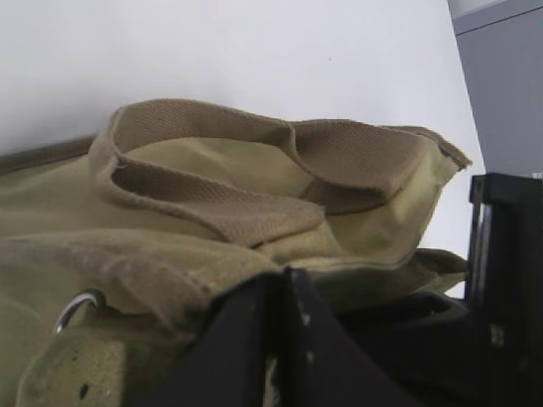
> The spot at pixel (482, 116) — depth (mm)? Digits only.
1183
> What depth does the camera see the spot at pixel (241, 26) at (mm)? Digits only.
412
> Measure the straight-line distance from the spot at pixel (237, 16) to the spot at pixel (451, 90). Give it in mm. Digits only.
369
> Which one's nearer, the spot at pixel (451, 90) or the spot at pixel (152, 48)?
spot at pixel (152, 48)
